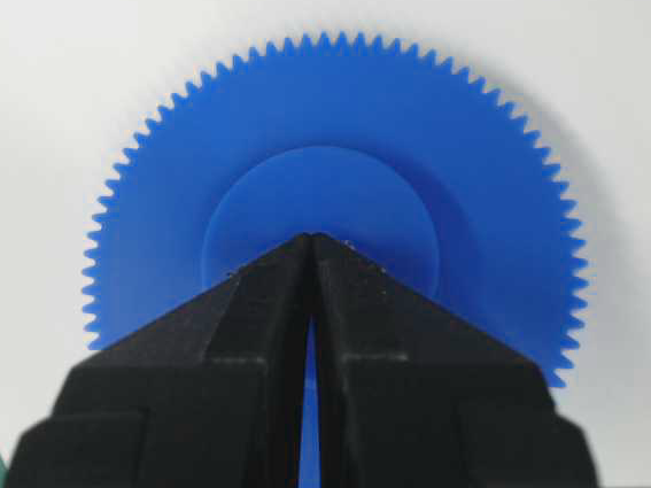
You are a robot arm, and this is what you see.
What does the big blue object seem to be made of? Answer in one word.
Plastic
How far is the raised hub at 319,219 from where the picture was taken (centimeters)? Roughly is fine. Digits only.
17
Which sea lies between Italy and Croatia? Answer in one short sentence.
The Adriatic Sea lies between Italy and Croatia.
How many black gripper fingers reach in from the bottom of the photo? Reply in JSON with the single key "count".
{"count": 2}
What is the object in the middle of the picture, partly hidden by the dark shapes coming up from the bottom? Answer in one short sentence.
It is a gear with small teeth around its edge.
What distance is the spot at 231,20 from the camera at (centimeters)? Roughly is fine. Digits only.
19
